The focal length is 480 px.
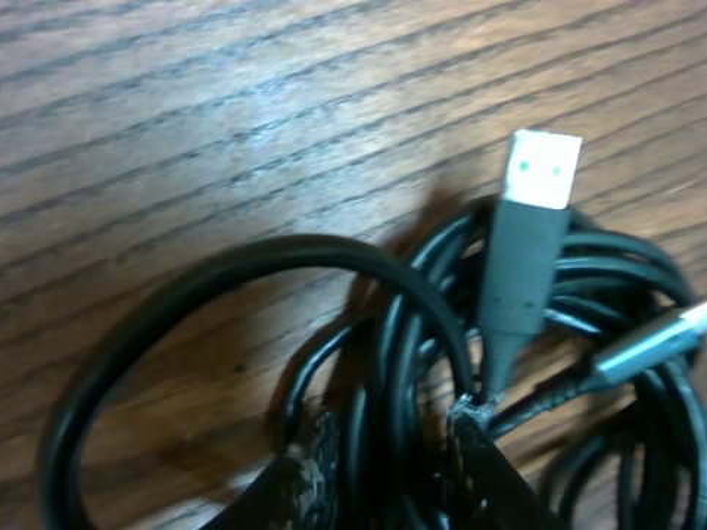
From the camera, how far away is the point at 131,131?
0.095 meters

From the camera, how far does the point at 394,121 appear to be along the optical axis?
10.9 cm

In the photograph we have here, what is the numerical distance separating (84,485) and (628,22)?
171mm

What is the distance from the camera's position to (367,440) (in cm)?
9.9

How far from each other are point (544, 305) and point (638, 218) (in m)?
0.068

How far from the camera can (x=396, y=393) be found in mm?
95

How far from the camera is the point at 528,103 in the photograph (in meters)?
0.119

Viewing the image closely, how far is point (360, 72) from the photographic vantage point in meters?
0.106

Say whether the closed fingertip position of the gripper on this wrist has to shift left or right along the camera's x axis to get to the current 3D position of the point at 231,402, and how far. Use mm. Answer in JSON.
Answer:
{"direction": "left", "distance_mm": 33}

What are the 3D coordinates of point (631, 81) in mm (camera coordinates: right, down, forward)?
(79, -52, 128)

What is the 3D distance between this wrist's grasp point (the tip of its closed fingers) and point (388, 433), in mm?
2

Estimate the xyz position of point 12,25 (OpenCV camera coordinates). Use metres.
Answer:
(-0.059, -0.042, 0.089)

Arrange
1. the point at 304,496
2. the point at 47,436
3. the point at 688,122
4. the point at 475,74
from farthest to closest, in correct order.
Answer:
the point at 688,122 > the point at 475,74 > the point at 47,436 > the point at 304,496

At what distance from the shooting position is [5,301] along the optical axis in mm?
91

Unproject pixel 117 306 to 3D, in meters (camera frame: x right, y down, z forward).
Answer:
(-0.045, 0.008, 0.096)

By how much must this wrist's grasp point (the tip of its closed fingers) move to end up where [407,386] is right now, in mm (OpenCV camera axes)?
(2, -10, 0)

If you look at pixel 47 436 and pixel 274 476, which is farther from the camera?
pixel 47 436

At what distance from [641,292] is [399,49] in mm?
80

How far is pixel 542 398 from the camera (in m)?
0.108

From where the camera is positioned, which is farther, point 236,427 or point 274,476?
point 236,427

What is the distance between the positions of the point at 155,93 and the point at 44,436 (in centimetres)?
6.7

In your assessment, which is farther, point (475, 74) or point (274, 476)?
point (475, 74)

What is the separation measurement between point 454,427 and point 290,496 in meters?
0.034

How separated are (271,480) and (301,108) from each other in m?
0.073

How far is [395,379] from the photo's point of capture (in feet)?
0.310

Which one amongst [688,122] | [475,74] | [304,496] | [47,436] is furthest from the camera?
[688,122]

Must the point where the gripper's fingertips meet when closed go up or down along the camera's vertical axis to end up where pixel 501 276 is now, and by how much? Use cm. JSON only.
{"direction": "up", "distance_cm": 3.2}
